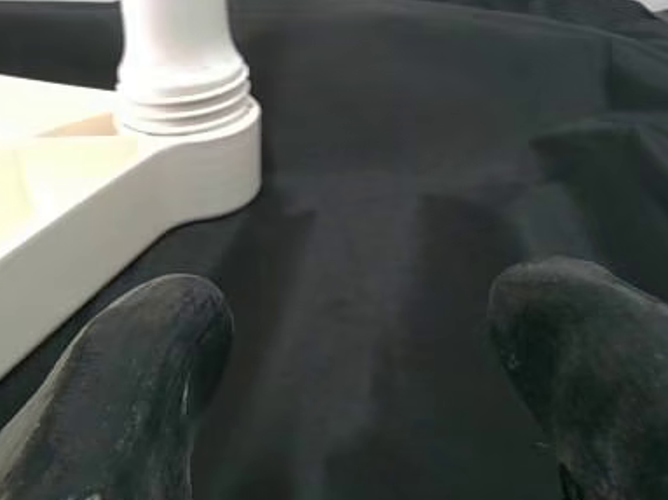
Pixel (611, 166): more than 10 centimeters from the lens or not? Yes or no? Yes
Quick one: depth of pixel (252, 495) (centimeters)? 15.9 centimeters
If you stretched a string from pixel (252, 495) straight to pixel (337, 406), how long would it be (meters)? 0.033 meters
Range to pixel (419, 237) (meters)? 0.257 meters
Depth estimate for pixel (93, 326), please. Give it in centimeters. 8.0 centimeters
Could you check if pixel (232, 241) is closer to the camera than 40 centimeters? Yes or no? Yes
